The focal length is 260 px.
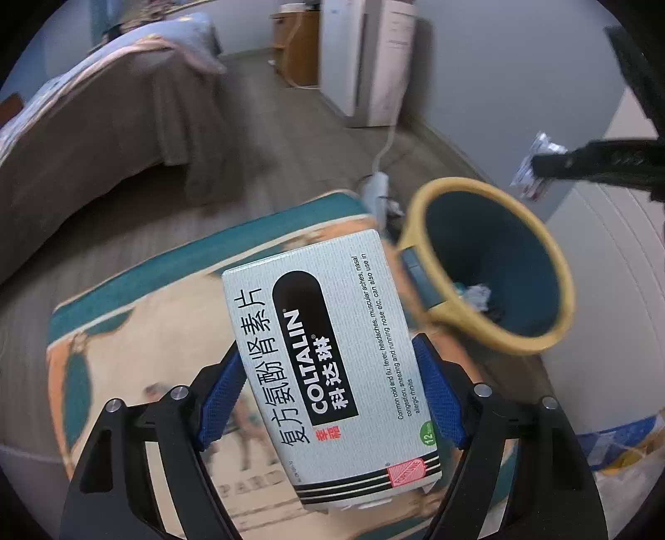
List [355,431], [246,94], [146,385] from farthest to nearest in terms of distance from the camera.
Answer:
[246,94]
[146,385]
[355,431]

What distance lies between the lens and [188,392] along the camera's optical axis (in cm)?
6.9

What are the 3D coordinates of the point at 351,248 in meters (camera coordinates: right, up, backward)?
(0.007, 0.010, -0.101)

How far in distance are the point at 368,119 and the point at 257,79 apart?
106.4cm

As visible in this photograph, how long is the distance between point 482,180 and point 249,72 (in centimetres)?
187.7

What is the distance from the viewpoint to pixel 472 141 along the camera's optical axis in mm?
664

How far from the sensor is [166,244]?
22.29 inches

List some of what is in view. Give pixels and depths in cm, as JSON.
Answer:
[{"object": "white Coltalin medicine box", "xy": [332, 366], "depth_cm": 9.0}]

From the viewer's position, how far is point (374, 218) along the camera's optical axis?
1.039 feet

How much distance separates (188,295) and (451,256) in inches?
16.46

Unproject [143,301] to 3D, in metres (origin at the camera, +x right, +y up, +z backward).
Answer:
(-0.216, -0.031, -0.233)

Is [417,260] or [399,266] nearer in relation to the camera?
[417,260]

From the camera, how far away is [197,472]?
0.041 m

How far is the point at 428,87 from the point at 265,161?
0.674 m

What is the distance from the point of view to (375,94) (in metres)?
0.789

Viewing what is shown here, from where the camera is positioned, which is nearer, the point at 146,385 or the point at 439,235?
the point at 146,385

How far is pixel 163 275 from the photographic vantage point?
24.8 centimetres

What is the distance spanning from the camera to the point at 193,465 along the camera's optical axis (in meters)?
0.043
